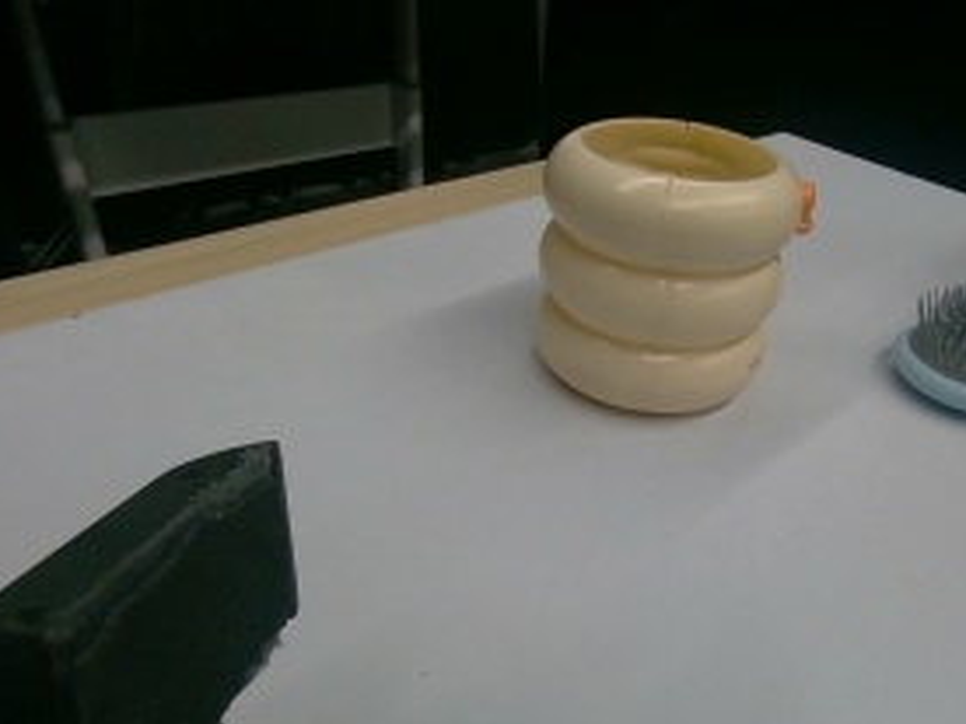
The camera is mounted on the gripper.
the cream ribbed holder est. width = 9.6cm
